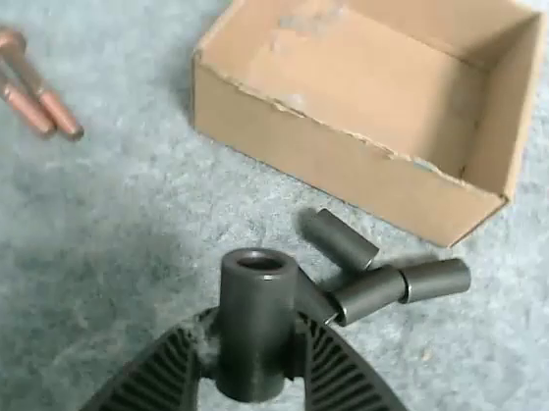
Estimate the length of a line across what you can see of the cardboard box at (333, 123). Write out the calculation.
Physical size ≈ 16.6 cm
Opposite edges: (193, 123), (527, 123)
Size in pixels = 527 - 193 = 334 px
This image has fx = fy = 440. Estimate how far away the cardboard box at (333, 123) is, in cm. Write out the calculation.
Depth = focal length · physical size / size in pixels = 440 · 16.6 / 334 = 21.9 cm
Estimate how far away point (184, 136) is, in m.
0.240
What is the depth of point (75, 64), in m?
0.249
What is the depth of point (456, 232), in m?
0.214
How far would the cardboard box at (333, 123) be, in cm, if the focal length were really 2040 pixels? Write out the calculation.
Depth = focal length · physical size / size in pixels = 2040 · 16.6 / 334 = 101.4 cm
